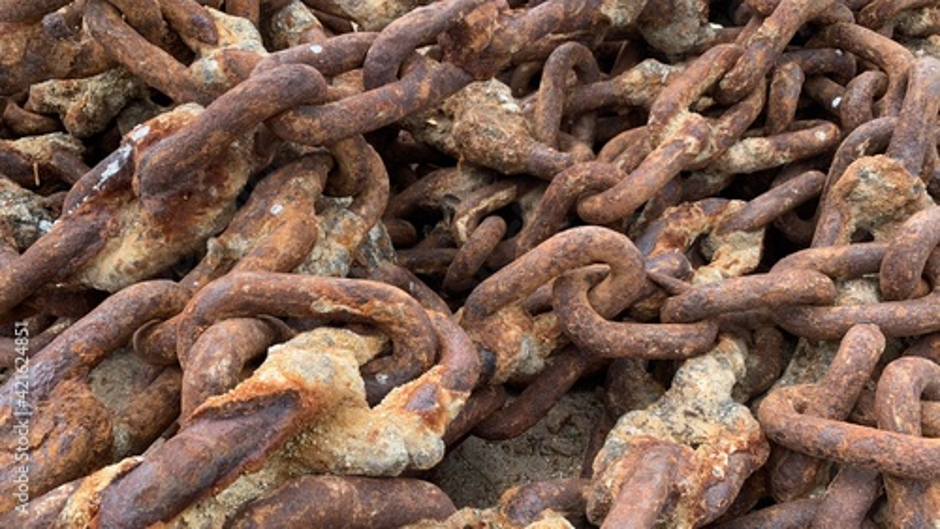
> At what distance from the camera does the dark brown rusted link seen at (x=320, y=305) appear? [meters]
0.838 m.
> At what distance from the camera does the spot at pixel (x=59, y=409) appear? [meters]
0.817 m.
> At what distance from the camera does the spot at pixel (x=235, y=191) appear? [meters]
0.927 m.
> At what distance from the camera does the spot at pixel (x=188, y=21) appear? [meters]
0.993 m.
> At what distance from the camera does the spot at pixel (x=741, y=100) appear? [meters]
1.098 m.
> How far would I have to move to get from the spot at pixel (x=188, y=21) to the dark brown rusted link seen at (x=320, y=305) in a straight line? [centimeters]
26.8 cm.
